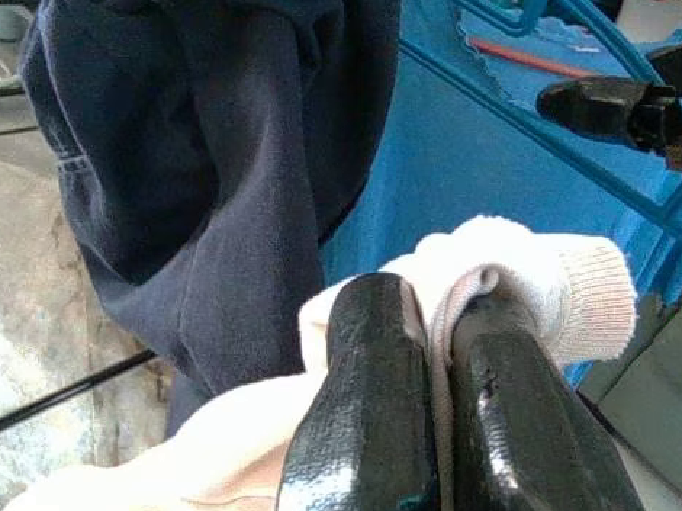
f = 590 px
The spot at pixel column 520, row 375: more than 4in from the lens or not?
(1) Yes
(2) No
(2) No

Length of the straight line joining the spot at pixel column 421, row 379 and the spot at pixel column 520, row 378 in inches?
0.4in

The spot at pixel column 447, row 347 from the spot at pixel column 511, row 395, distance?
(1) 0.7in
(2) 0.3in
(3) 1.4in
(1) 0.7in

depth from camera for the spot at pixel column 301, row 471
(1) 0.4in
(2) 0.7in
(3) 1.3in
(4) 2.4in
(4) 2.4in

Which sits in front relative to the camera, the spot at pixel column 421, row 379 or the spot at pixel column 438, row 259?
(1) the spot at pixel column 438, row 259
(2) the spot at pixel column 421, row 379
(2) the spot at pixel column 421, row 379

Tell me how far into the scene the spot at pixel column 511, row 395 sits, measured from the camera.
(1) 1.0in
(2) 1.5in
(3) 0.6in
(4) 2.4in
(4) 2.4in

